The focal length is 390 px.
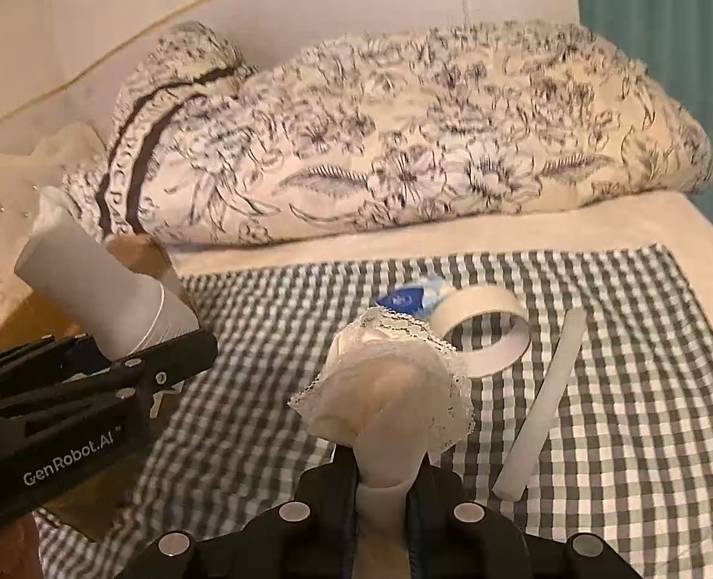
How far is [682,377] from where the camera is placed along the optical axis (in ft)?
0.786

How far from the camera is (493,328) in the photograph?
0.353m

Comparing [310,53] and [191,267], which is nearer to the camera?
[191,267]

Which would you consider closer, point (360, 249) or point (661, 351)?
point (661, 351)

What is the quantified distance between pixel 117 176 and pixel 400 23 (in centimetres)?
88.6

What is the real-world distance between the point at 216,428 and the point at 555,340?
32.6 centimetres

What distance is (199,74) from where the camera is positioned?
76.8 centimetres

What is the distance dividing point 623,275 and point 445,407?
367mm

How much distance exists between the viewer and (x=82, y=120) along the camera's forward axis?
56.83 inches

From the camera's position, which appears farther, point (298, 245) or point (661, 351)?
point (298, 245)

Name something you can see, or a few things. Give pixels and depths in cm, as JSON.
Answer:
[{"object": "tape roll", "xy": [485, 332], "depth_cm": 35.3}, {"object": "checked cloth", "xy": [635, 417], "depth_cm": 23.4}, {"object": "stick", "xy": [543, 405], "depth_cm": 27.0}, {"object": "floral duvet", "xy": [393, 144], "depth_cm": 51.6}, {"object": "quilt", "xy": [444, 138], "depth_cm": 50.3}]

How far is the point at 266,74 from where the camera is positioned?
830mm

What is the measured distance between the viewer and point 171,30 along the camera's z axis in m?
0.878

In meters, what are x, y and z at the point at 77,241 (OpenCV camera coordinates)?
(-0.102, -0.021, 0.117)

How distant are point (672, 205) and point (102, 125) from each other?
205.9 centimetres

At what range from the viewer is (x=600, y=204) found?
19.21 inches

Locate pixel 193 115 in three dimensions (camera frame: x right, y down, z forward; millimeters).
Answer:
(-293, -319, 615)

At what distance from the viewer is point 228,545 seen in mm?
62
